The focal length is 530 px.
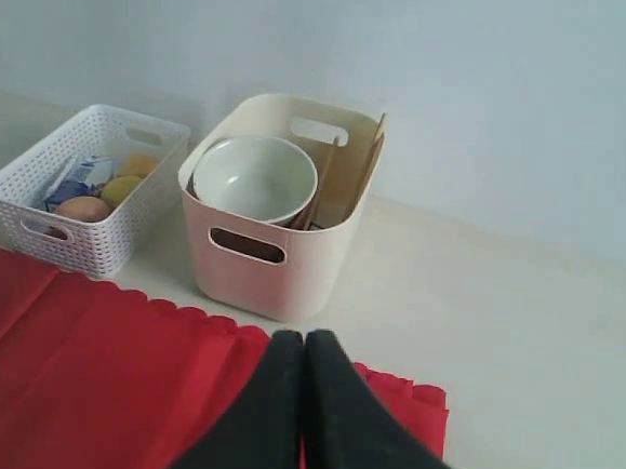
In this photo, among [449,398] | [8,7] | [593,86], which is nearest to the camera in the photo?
[449,398]

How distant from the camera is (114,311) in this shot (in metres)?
0.555

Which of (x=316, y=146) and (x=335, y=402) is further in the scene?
(x=316, y=146)

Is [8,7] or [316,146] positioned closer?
[316,146]

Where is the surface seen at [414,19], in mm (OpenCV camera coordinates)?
(112, -237, 589)

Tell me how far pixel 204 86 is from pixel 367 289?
0.369 m

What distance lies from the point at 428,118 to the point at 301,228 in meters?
0.228

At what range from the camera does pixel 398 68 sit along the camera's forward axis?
2.078 feet

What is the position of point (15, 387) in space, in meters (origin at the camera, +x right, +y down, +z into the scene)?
(-0.268, 0.138, 0.482)

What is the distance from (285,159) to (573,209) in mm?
368

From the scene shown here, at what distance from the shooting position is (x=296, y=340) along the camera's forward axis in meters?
0.109

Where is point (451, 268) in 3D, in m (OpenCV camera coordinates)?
(0.172, 0.042, 0.669)

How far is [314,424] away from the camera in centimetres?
9.3

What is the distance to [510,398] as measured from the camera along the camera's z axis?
538mm

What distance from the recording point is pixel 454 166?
0.692 metres

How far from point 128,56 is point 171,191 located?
0.232m

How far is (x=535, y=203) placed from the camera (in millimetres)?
687

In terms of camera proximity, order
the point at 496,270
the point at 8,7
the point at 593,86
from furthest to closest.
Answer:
1. the point at 8,7
2. the point at 496,270
3. the point at 593,86

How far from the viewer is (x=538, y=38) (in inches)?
22.02

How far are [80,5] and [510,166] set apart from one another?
0.617m

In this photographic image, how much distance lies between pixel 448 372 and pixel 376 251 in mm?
182

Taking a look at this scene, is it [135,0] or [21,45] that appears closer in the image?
[135,0]

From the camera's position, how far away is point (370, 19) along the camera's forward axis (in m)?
0.606
